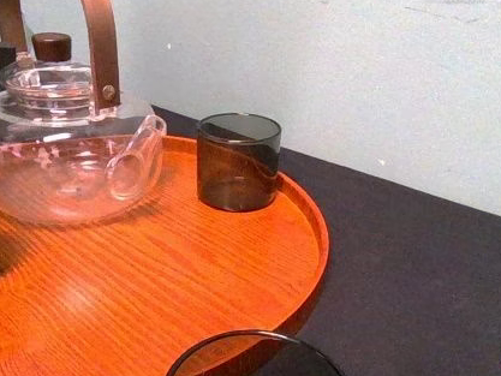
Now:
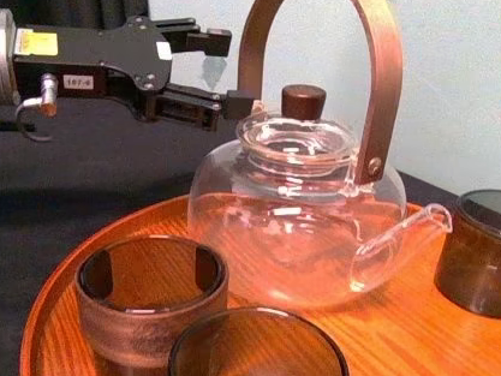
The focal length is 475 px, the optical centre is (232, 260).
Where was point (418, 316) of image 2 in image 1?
[180, 219]
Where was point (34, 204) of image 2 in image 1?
out of view
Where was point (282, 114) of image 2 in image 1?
[37, 58]
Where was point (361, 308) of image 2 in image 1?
[131, 217]
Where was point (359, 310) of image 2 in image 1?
[129, 219]
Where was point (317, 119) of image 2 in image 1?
[68, 60]
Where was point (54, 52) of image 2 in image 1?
out of view
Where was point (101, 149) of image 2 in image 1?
out of view
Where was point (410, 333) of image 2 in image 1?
[171, 230]
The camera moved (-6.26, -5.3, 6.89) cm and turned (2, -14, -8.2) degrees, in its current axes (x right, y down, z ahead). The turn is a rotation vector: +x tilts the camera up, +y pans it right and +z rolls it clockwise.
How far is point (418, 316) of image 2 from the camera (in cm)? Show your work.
In image 1: (180, 219)
Lens distortion: small
Corrected for the turn = (180, 219) rotated by (-2, 14, 8.2) degrees = (301, 237)
Parallax in x = 301 - 418 = -117 px
Pixels from centre = 301 - 232 = 69 px
Depth = (focal length · move right - pixels from centre · move ahead) / parallax = (475 · (-6.26) - 69 · 6.89) / (-117) = (-2973.5 - 475.41) / (-117) = -3448.91 / (-117) = 29.5 cm
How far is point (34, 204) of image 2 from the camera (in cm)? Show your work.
In image 1: out of view, so can't triangulate
Depth ≈ 42.1 cm
